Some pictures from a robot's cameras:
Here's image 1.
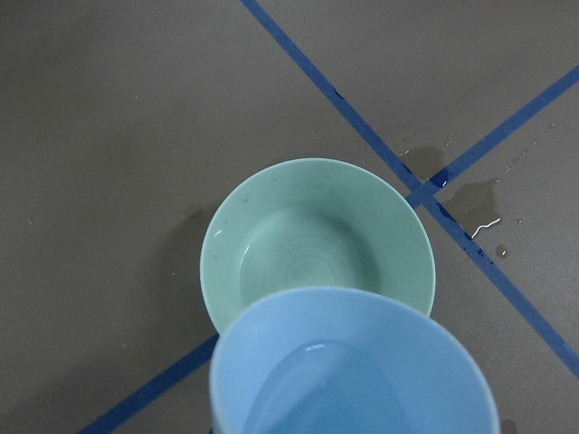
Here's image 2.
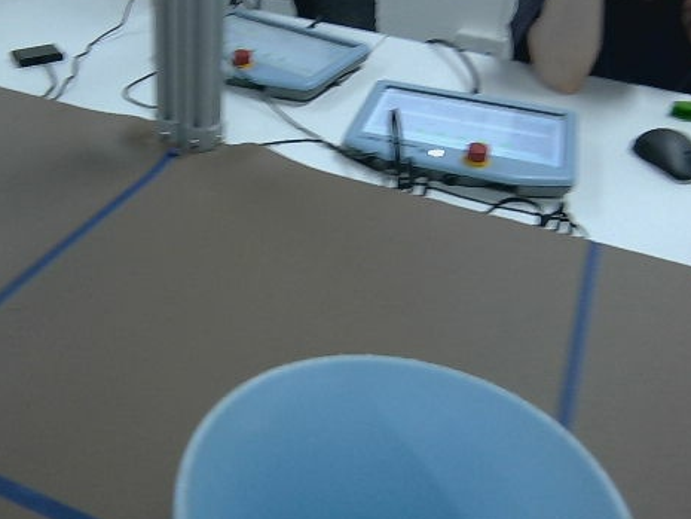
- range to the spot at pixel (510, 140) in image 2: 0.942 m
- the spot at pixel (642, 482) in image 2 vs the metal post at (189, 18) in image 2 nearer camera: The spot at pixel (642, 482) in image 2
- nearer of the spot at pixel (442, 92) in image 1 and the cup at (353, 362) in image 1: The cup at (353, 362) in image 1
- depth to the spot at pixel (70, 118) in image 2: 0.709 m
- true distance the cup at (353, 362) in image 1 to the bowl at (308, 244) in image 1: 0.109 m
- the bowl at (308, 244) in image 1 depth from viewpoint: 0.259 m
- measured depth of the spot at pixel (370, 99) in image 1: 0.305 m
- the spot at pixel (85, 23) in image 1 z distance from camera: 0.316 m
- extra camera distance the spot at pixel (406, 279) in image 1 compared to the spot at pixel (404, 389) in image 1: 0.081 m
